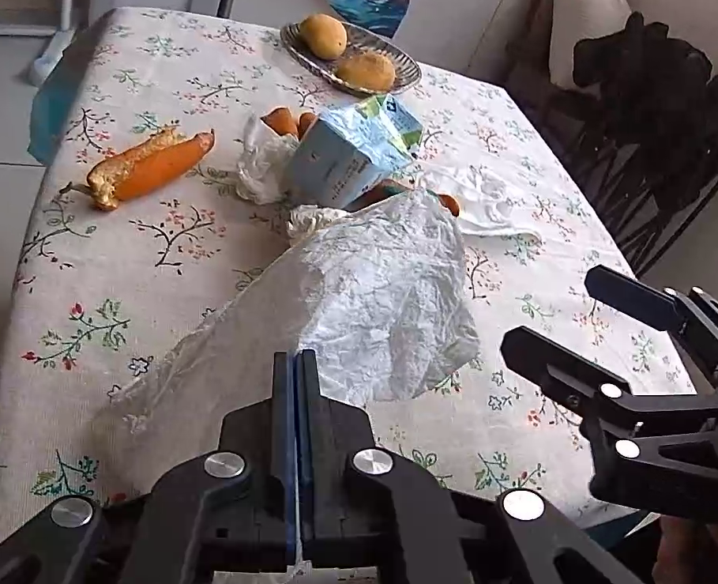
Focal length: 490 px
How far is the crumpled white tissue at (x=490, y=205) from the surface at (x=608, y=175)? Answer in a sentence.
The 3D distance between the crumpled white tissue at (x=490, y=205) and the surface at (x=608, y=175) comes to 114.0 cm.
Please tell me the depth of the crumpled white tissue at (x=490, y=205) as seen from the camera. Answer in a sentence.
The camera is separated from the crumpled white tissue at (x=490, y=205) by 38.6 cm.
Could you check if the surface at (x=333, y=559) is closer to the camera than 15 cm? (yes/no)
Yes
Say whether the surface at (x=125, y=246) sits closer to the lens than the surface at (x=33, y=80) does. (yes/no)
Yes
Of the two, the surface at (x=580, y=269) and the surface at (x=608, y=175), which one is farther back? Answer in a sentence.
Measured from the camera, the farther of the surface at (x=580, y=269) and the surface at (x=608, y=175) is the surface at (x=608, y=175).
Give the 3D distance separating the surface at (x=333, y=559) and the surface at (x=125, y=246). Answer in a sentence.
In the real scene, the surface at (x=333, y=559) and the surface at (x=125, y=246) are separated by 21.2 cm, point to point.
